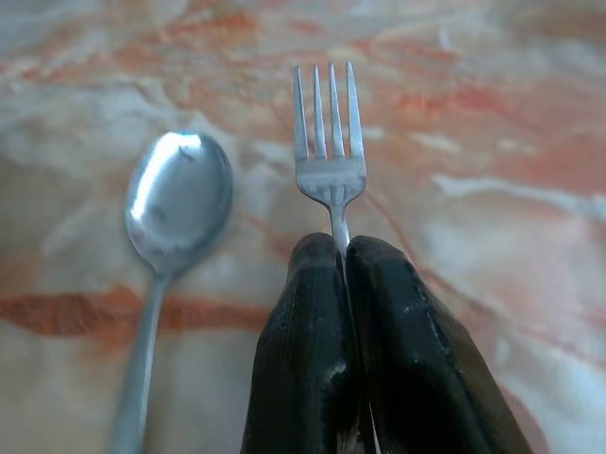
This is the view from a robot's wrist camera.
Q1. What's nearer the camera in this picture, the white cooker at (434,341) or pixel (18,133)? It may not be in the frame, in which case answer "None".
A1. None

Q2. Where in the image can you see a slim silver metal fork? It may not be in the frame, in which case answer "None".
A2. (331,174)

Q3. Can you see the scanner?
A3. No

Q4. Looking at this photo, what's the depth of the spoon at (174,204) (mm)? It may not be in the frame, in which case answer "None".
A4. Approximately 133 mm.

